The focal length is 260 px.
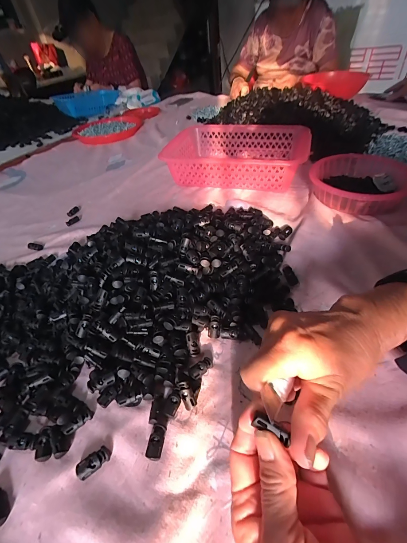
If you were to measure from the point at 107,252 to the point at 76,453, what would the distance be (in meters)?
0.230

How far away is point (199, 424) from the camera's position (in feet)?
0.812

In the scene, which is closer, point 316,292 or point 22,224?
point 316,292

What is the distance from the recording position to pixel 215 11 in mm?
1703

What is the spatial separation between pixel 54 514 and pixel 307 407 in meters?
0.220

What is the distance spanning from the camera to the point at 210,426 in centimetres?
24.6

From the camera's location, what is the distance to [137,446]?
0.788 feet

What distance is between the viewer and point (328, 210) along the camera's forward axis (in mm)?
474

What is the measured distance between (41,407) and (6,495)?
6.8 centimetres

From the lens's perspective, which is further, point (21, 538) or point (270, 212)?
point (270, 212)

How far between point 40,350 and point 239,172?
450 mm

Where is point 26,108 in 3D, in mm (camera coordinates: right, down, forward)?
(-743, -685, 1100)

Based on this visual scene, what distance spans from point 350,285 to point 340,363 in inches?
7.54

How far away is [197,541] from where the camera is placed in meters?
0.192

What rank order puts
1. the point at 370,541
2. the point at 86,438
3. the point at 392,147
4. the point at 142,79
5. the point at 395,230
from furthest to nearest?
the point at 142,79, the point at 392,147, the point at 395,230, the point at 86,438, the point at 370,541

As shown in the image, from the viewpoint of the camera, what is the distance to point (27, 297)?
0.383 meters

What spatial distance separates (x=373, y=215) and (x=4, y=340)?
1.938ft

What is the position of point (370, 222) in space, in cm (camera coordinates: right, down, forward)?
(28.0, -8.1, 43.9)

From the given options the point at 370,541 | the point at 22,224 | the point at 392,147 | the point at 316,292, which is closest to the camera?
the point at 370,541

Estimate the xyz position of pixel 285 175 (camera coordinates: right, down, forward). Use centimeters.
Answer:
(15.7, -18.5, 50.2)

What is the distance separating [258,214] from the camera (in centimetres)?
48.1

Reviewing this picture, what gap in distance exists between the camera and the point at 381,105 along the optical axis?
853 millimetres

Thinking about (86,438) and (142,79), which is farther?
(142,79)
